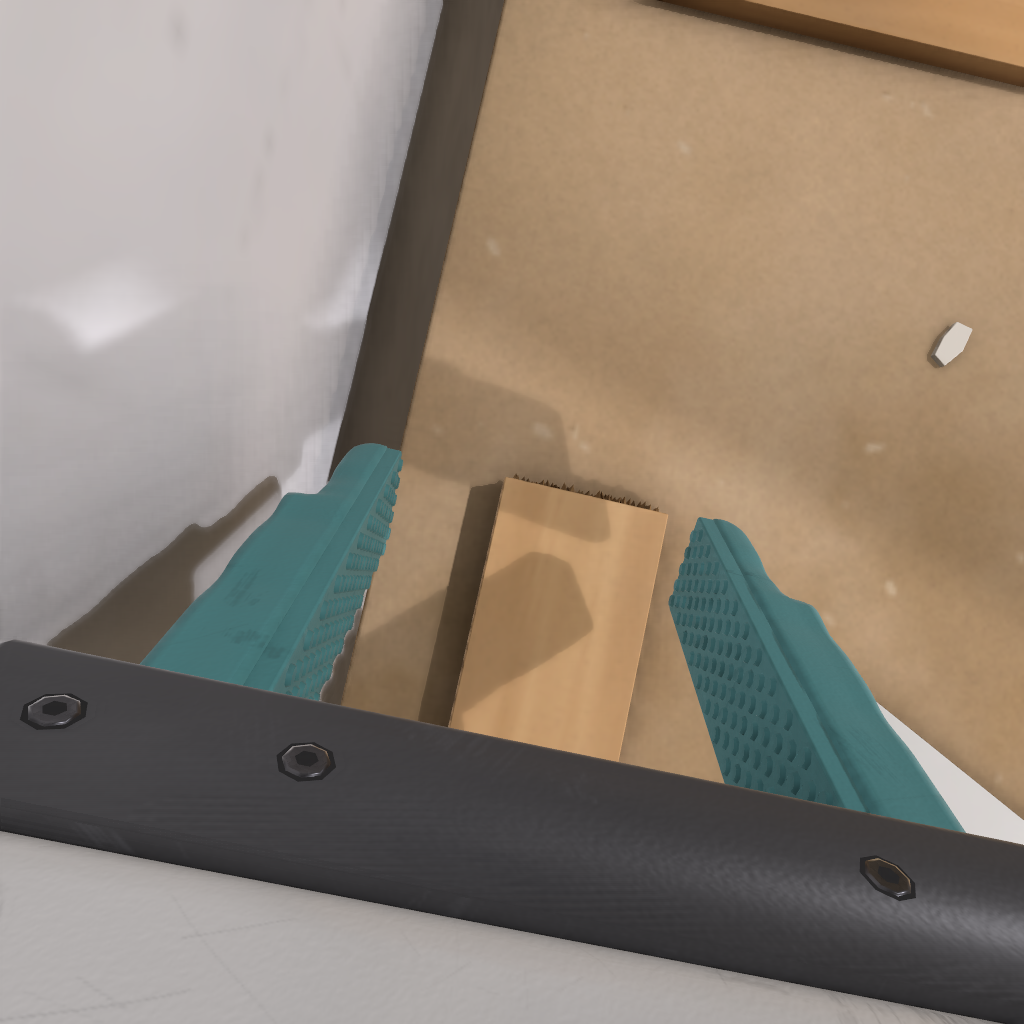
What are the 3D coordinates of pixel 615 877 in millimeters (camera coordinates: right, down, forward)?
(8, 28, 62)

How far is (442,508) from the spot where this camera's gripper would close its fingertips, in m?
0.044

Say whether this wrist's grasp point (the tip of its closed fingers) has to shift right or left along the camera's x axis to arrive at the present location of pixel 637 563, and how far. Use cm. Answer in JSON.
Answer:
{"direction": "right", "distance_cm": 2.7}

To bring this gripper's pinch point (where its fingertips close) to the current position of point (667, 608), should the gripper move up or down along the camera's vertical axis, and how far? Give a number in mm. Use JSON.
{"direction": "down", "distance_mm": 22}

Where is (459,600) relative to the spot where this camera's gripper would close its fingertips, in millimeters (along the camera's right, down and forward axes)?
(-21, 20, 33)

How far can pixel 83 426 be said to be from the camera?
0.120 m

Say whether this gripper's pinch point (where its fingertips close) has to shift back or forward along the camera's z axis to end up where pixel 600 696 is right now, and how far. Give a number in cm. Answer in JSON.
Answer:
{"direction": "forward", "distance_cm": 2.5}

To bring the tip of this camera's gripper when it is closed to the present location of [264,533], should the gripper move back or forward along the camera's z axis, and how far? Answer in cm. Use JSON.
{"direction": "back", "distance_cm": 6.0}

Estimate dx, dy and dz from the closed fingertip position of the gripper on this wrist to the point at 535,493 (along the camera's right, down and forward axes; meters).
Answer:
(0.000, -0.009, 0.028)

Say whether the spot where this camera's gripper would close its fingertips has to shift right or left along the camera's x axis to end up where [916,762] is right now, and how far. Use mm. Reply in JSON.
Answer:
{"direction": "right", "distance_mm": 47}

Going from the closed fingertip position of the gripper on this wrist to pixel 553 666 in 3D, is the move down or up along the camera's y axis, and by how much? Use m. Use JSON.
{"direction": "down", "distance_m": 0.036}

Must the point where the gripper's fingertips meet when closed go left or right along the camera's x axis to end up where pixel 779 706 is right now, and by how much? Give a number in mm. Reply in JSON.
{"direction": "right", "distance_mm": 33}

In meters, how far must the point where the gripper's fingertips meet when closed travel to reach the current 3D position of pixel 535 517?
0.028

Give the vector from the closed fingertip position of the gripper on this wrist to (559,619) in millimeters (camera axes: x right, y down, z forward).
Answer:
(6, 24, 26)

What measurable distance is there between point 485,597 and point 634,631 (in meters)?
0.040

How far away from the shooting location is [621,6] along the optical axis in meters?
0.238

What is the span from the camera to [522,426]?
224 millimetres

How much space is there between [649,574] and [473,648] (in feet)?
0.166

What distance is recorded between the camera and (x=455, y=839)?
0.204ft

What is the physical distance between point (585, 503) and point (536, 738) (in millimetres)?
63
